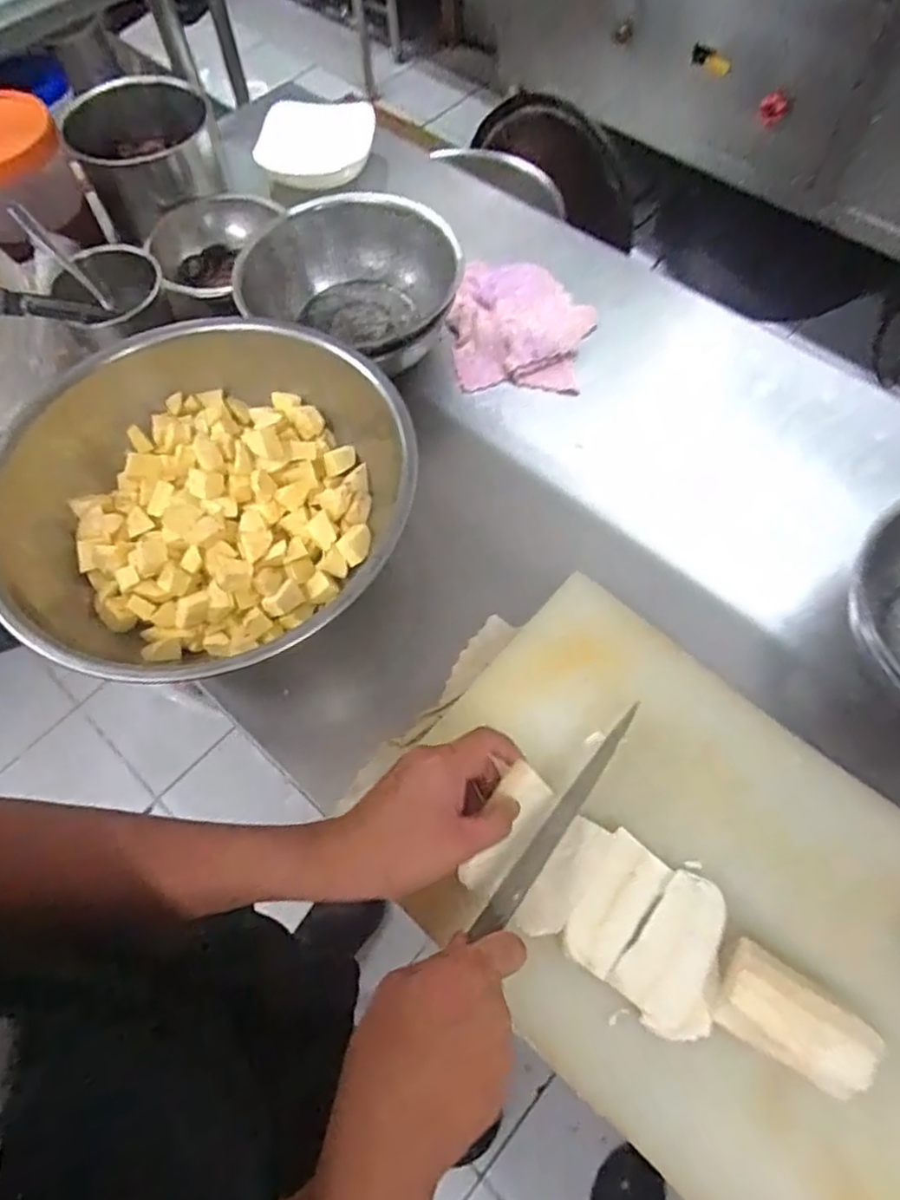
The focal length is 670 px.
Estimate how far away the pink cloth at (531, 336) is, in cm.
75.0
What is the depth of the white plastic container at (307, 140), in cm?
90.2
